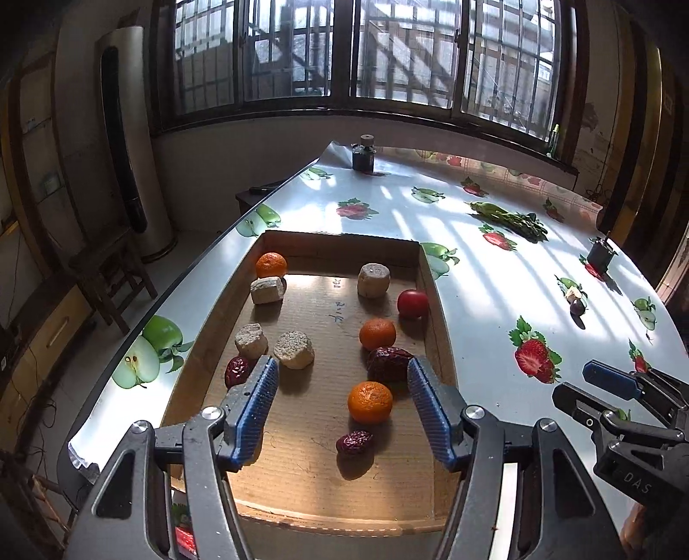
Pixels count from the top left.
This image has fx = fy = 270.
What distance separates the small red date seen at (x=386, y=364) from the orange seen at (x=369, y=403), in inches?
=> Around 1.5 in.
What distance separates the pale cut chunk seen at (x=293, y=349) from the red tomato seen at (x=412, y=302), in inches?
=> Around 4.8 in.
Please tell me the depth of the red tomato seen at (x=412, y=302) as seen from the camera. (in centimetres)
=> Around 25.2 cm.
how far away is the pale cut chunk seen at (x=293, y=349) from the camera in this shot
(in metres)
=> Around 0.207 m.
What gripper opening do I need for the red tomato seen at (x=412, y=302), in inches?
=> Around 1.2 in.
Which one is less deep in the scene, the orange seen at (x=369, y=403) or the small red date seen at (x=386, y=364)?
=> The orange.
